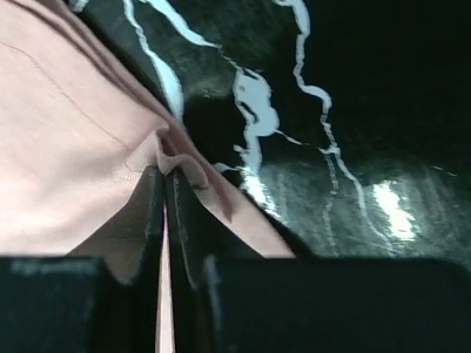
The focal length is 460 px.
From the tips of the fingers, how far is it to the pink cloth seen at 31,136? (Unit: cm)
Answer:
6.7
